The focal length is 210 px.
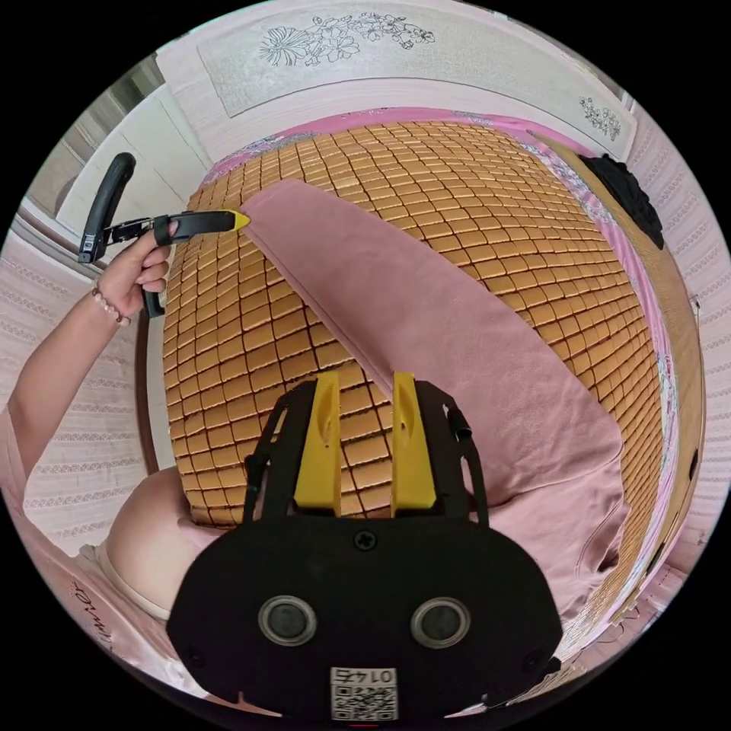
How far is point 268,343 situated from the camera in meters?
0.217

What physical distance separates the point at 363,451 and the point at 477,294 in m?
0.198

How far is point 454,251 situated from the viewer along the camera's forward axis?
211 mm

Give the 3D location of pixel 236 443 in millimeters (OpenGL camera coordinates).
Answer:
(-151, -80, -210)

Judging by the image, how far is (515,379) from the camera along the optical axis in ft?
0.625

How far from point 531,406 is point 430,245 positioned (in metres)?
0.211

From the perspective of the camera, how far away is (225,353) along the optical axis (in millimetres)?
222

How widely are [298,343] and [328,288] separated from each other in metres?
0.066

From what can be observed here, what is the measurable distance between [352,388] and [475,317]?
14.4cm

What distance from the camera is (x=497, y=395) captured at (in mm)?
192

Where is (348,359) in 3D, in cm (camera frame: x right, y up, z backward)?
(-1.9, 1.4, -20.7)

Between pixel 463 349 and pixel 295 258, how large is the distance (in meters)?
0.213

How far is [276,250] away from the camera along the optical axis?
228mm

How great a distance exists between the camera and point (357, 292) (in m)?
0.209

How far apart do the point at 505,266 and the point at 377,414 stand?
22.8cm

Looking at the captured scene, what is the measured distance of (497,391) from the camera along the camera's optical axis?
19.2cm

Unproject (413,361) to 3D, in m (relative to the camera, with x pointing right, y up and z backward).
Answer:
(0.043, 0.012, -0.200)

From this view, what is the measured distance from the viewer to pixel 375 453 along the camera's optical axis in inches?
7.86
